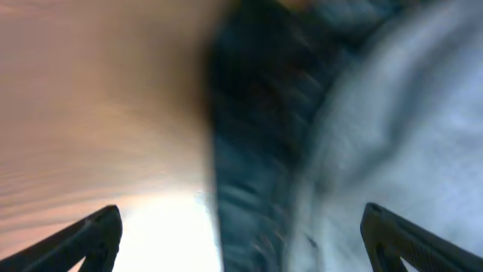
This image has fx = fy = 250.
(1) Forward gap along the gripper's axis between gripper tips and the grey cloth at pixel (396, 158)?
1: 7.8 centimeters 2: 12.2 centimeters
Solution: 2
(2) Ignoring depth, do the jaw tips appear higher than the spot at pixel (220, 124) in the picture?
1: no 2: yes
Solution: 1
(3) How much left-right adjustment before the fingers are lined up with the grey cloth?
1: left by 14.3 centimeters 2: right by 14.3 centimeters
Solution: 2
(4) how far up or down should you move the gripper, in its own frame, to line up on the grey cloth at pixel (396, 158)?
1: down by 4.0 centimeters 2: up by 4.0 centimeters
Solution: 1
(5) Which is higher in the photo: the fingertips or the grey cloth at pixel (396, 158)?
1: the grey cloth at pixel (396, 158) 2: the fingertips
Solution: 1
